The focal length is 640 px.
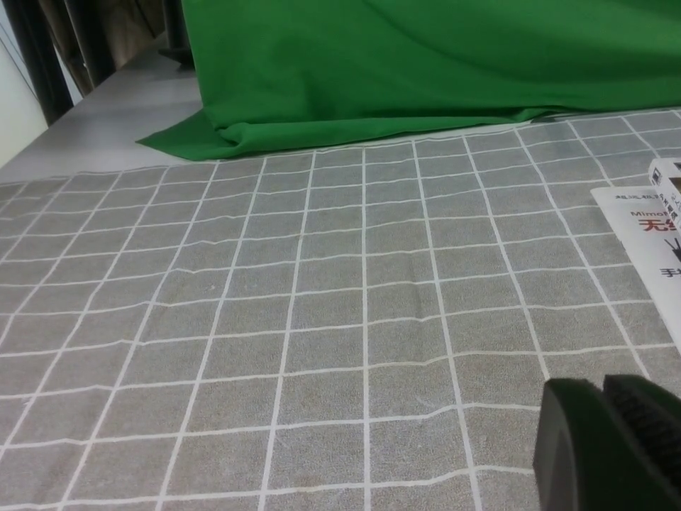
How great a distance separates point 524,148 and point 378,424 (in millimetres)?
326

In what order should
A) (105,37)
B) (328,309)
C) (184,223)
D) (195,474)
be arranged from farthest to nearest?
(105,37), (184,223), (328,309), (195,474)

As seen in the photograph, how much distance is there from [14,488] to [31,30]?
0.745 metres

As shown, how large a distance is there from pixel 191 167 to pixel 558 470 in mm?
577

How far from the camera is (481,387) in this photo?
1.096 feet

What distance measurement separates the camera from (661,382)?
317mm

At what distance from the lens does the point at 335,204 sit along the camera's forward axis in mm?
530

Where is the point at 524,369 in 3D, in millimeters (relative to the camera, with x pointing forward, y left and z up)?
(340, -98, -61)

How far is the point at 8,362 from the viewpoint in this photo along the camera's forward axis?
1.368ft

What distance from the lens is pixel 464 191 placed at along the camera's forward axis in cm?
51.3

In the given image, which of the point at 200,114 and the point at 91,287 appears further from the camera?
the point at 200,114

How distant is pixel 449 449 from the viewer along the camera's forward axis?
0.304 m

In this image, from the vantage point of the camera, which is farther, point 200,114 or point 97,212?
point 200,114

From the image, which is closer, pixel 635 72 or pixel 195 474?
pixel 195 474

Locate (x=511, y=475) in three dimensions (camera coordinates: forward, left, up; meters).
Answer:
(0.286, -0.077, -0.099)

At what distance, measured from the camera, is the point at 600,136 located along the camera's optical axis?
1.808 feet

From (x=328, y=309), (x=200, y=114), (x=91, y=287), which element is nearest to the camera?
(x=328, y=309)

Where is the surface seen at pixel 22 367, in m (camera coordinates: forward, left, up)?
(0.410, 0.201, -0.071)

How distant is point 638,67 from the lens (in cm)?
58.7

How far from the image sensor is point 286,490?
300 millimetres

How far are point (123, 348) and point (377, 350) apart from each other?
164 mm

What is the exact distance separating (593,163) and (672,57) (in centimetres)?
15.7

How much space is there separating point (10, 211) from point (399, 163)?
1.212 feet
